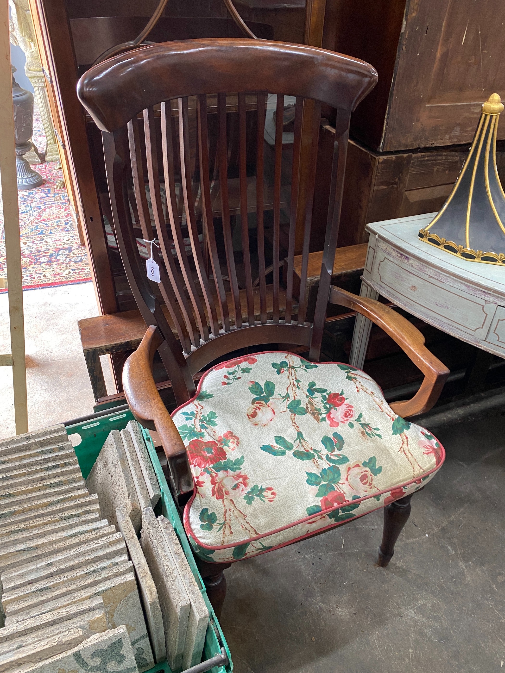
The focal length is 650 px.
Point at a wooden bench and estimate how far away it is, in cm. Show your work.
Position in the image: (135, 324)
Edges: (84, 351), (365, 253)
Span in pixels = √((365 - 84)² + (351 - 253)²) = 298 px
Real span ≈ 74.8 cm
Depth = focal length · real span / span in pixels = 650 · 74.8 / 298 = 163.2 cm
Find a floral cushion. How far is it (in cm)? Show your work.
Position in the image: (291, 452)
Edges: (192, 470), (425, 430)
Span in pixels = √((425 - 192)² + (470 - 430)²) = 236 px
Real span ≈ 47.5 cm
Depth = focal length · real span / span in pixels = 650 · 47.5 / 236 = 130.8 cm
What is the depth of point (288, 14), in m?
1.494
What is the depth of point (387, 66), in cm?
157.8
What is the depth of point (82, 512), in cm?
124.8
